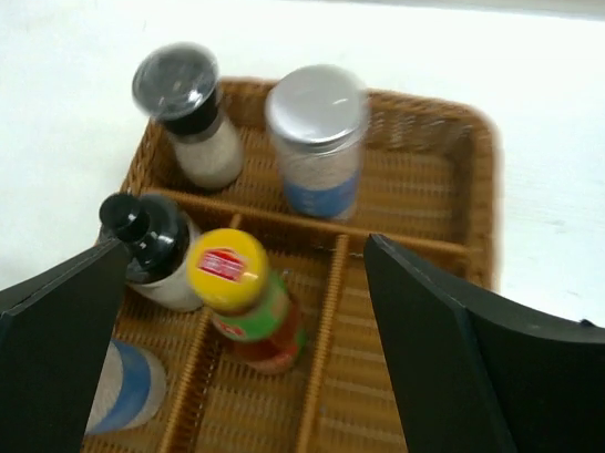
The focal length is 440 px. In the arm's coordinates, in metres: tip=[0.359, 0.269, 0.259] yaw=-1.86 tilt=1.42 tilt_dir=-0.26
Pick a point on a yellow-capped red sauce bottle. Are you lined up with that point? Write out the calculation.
Yellow-capped red sauce bottle: at (235, 276)
Going straight down, the gripper lands at: (278, 311)
Error right in the image ≈ -0.013 m
Error up in the image ≈ 0.005 m
Image right, in the arm's axes = (cos(yaw), sin(yaw)) = (cos(-1.86), sin(-1.86)) = (-0.285, -0.958)
Image up, in the arm's axes = (-sin(yaw), cos(yaw)) = (0.958, -0.285)
Move = error right * image right + error up * image up = -0.013 * (-0.285, -0.958) + 0.005 * (0.958, -0.285) = (0.008, 0.011) m
Target = tip + move = (0.359, 0.269) + (0.008, 0.011) = (0.367, 0.280) m
Distance to move = sqrt(0.008^2 + 0.011^2) = 0.014 m
Lined up (within 0.02 m)? 0.014 < 0.02, so yes
